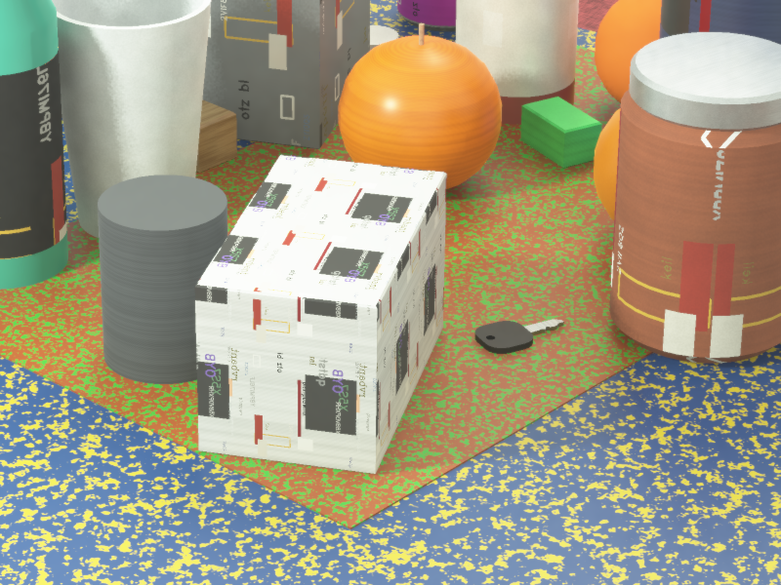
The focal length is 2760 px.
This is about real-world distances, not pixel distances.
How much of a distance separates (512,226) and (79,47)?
221 millimetres

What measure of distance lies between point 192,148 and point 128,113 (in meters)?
0.044

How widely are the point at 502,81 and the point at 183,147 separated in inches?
7.93

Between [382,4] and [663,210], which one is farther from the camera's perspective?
[382,4]

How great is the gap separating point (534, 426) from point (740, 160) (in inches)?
5.41

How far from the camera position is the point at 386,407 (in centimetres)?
109.7

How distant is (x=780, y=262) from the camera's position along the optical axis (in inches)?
45.64

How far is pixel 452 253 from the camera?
4.153 ft

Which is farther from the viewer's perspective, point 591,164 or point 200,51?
point 591,164

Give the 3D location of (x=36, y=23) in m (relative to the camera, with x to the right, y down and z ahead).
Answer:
(-0.152, -0.115, 1.184)

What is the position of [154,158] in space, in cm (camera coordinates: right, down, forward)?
(-10.7, -6.1, 125.0)

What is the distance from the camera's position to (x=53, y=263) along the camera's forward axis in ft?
4.064

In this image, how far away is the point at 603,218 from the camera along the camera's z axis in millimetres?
1300

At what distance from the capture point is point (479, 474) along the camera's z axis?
3.594 feet

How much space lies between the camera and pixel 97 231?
1.275m

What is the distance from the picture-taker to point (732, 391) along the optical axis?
115.7 cm

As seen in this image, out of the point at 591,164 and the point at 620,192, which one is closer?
the point at 620,192

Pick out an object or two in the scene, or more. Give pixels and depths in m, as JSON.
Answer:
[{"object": "cup", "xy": [130, 91], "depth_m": 1.228}, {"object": "jar", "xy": [700, 199], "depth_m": 1.135}]
